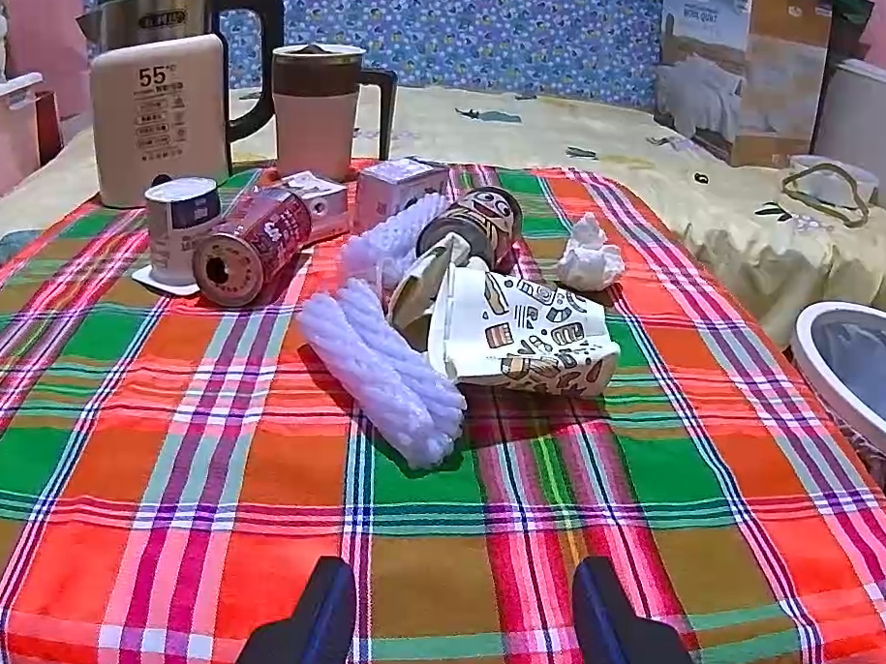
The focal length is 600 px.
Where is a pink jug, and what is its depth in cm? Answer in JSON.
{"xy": [321, 110], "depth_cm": 48.2}
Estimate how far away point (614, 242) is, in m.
0.470
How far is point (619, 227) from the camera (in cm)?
50.6
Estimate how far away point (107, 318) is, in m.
0.309
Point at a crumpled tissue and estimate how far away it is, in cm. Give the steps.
Position in the image: (590, 256)
Edge pixels: (565, 245), (622, 269)
Apparent span = √((622 - 565)² + (269 - 245)²) = 62 px
Actual span ≈ 4.0 cm
Distance = focal length · actual span / apparent span = 600 · 4.0 / 62 = 38.7 cm
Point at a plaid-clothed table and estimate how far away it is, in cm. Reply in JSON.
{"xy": [244, 513], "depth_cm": 21.1}
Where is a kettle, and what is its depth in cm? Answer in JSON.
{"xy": [186, 18], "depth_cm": 40.4}
